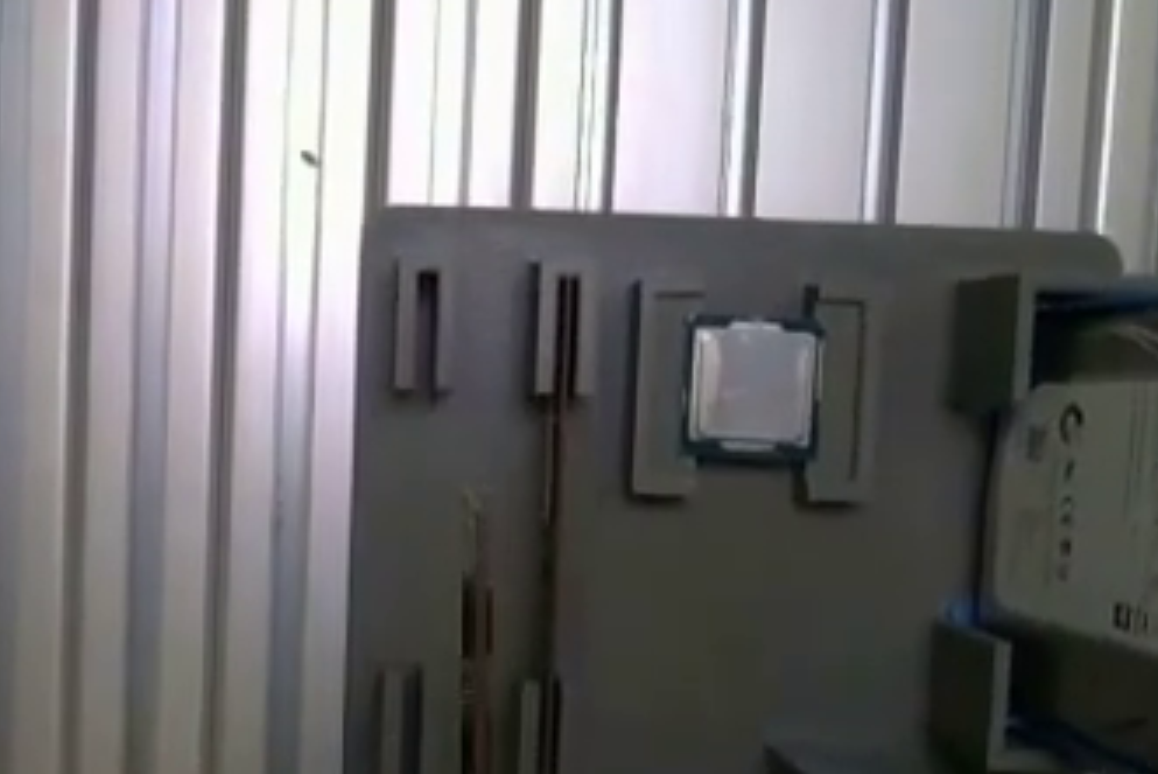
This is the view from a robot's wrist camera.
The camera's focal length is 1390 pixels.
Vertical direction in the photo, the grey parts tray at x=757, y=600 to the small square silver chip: up.
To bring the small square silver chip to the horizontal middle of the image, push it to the left.
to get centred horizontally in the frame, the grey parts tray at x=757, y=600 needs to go left.
